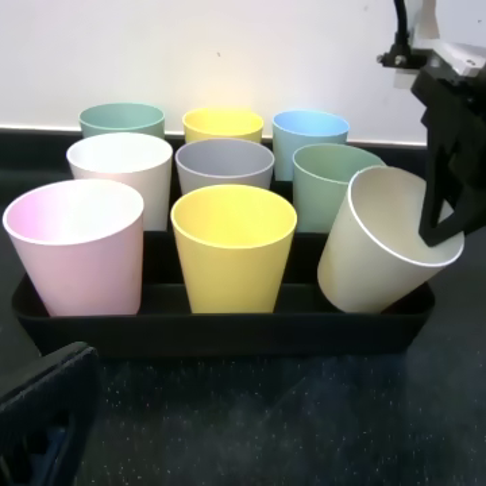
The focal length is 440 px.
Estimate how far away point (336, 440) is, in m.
0.242
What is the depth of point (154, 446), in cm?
23.0
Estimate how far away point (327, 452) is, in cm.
23.5
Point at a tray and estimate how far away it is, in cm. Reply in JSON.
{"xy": [308, 328], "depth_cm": 27.2}
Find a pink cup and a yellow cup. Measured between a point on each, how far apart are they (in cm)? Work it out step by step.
Pink cup: pixel (70, 222), depth ≈ 28.3 cm
Yellow cup: pixel (232, 220), depth ≈ 30.2 cm
Difference in the image plane ≈ 10.3 cm
Depth difference = 30.2 - 28.3 = 1.9 cm
Distance = √(difference in the image plane² + depth difference²) = √(10.3² + 1.9²) = 10.5 cm
